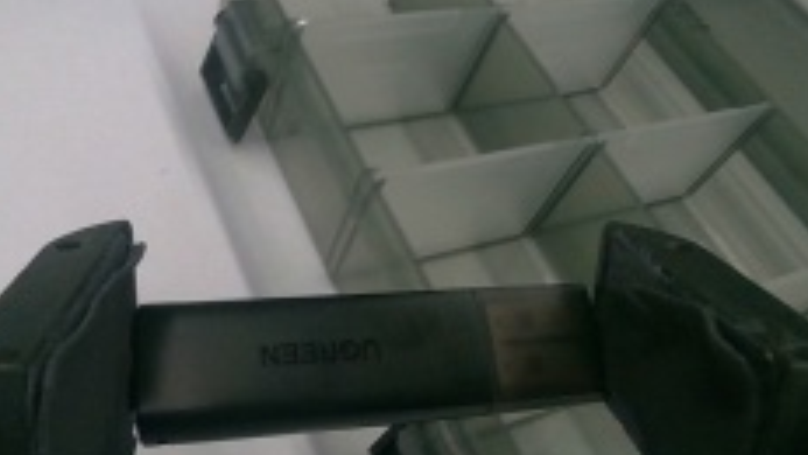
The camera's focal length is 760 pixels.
End to end, the small dark bar spans about 5 cm.
From the camera's viewpoint, the closer of the small dark bar and the latches is the small dark bar.
